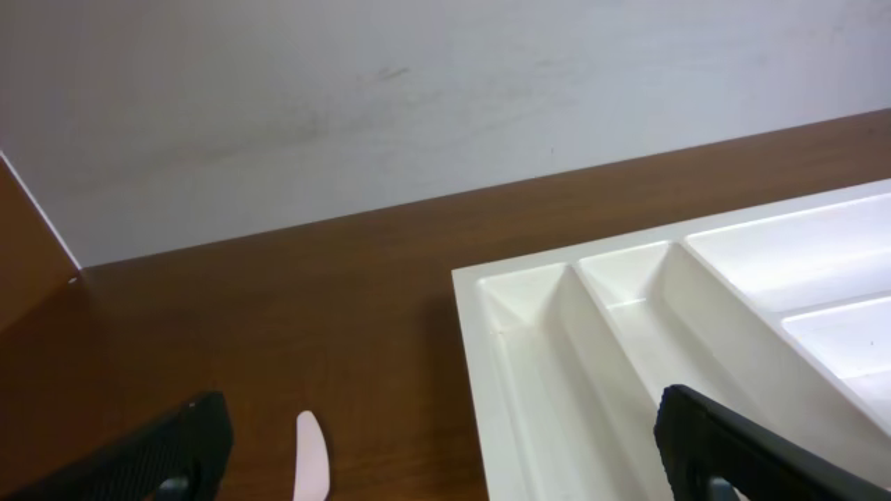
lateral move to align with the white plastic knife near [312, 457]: Left: 3.4 inches
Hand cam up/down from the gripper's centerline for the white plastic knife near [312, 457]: Down
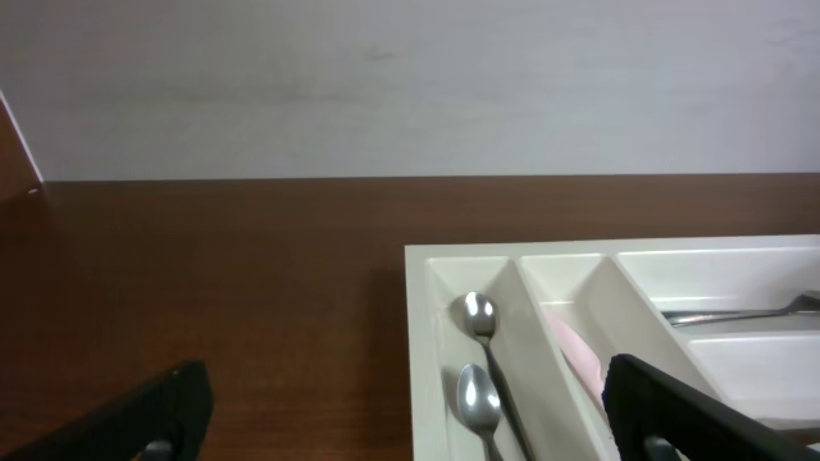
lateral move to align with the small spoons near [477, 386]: Right: 1.7 inches
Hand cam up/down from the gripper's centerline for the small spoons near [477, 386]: Down
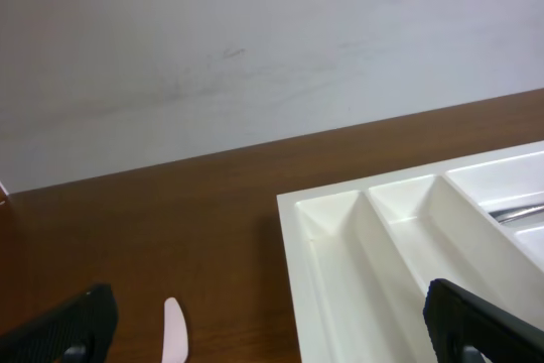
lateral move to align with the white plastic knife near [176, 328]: Left: 3.4 inches
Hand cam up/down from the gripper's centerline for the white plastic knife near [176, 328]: Down
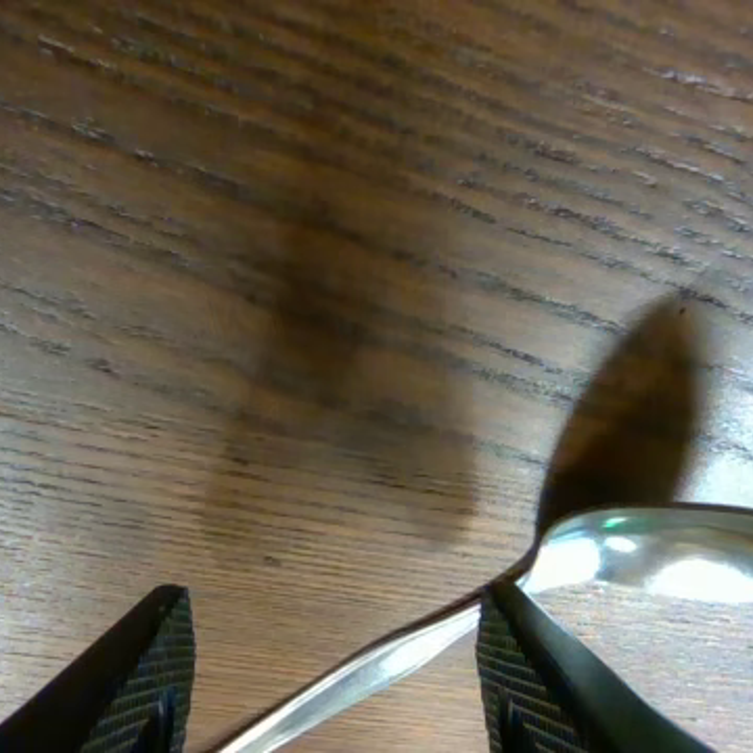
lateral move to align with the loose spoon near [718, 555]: Right: 2.3 inches
